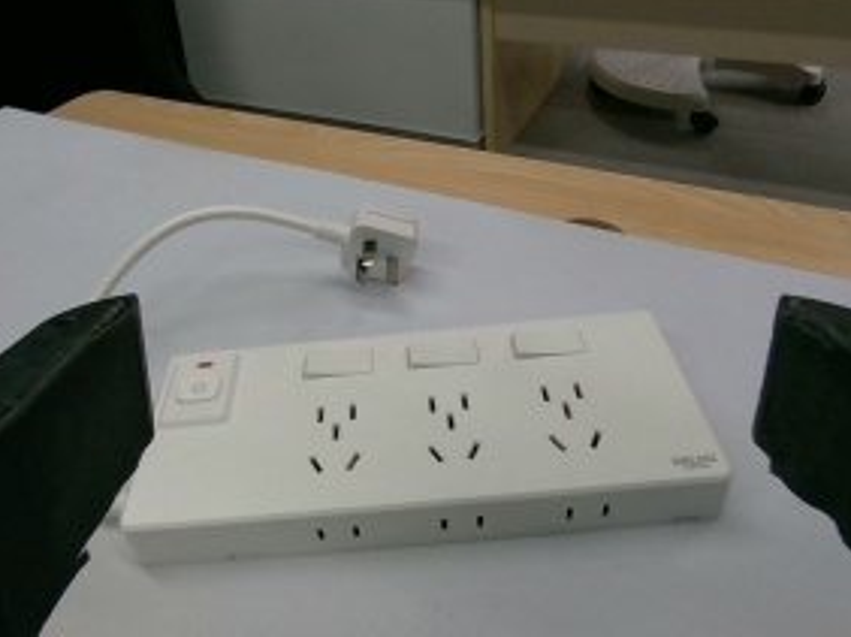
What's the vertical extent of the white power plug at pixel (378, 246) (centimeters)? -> About 4.1 cm.
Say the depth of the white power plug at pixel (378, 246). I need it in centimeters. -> About 33.9 cm.
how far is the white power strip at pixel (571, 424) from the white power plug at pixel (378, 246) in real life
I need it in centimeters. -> About 14.0 cm.
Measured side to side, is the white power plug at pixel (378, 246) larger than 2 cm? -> Yes.
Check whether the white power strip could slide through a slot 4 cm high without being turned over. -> Yes.
